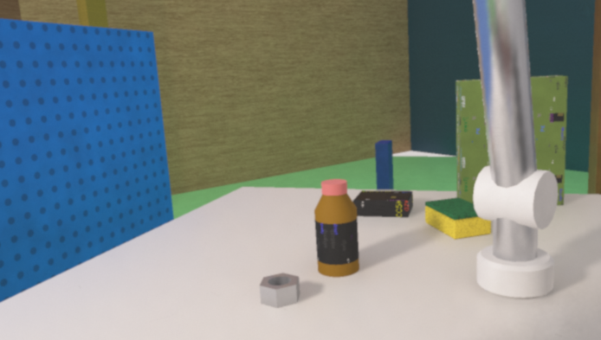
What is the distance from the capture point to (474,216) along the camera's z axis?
70.0 centimetres

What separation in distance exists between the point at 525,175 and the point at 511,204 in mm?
32

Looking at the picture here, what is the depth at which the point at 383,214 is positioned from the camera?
0.830 m

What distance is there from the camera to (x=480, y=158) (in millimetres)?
837

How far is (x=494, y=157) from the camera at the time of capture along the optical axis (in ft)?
1.650

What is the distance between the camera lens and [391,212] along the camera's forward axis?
32.48 inches

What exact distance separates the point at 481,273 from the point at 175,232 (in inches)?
19.00

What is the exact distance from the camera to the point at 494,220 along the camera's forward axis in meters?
0.529

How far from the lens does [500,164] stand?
500 millimetres

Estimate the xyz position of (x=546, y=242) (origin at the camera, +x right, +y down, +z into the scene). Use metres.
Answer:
(0.320, 0.095, 0.664)

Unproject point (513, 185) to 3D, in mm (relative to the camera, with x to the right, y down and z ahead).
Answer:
(209, 15, 501)

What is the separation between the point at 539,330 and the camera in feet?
1.472
